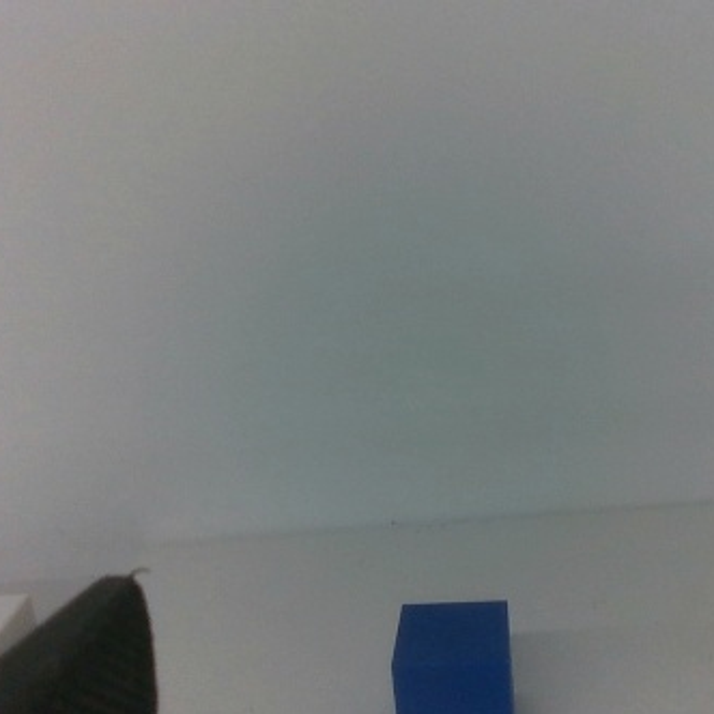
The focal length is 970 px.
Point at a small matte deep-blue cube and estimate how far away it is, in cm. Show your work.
Pixel: (452, 657)
Edge pixels: (395, 686), (511, 681)
Size in the image = sqrt((511 - 395)^2 + (686 - 681)^2) = 116 px
Actual size: about 4.9 cm
Distance = focal length * actual size / size in the image = 970 * 4.9 / 116 = 41.0 cm
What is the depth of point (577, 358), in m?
0.626
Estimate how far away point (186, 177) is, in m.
0.591
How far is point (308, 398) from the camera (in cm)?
63.5
